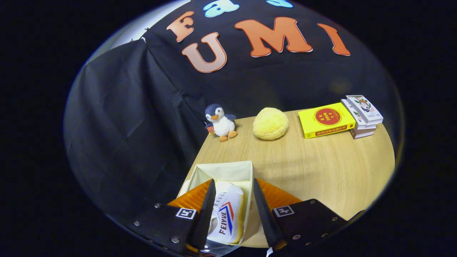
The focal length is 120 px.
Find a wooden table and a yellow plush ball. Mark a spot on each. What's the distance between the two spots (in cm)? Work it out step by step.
Wooden table: at (321, 167), depth ~ 32.0 cm
Yellow plush ball: at (270, 123), depth ~ 47.2 cm
Gap in the image plane ~ 25.4 cm
Depth gap = 47.2 - 32.0 = 15.2 cm
Total distance = sqrt(gap in the image plane**2 + depth gap**2) = sqrt(25.4**2 + 15.2**2) = 29.6 cm
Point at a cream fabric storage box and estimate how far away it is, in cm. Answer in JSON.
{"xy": [224, 170], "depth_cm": 33.9}
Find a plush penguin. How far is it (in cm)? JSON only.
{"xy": [220, 122], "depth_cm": 61.5}
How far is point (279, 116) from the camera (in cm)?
47.9
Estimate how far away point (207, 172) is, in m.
0.37
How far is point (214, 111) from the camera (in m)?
0.57
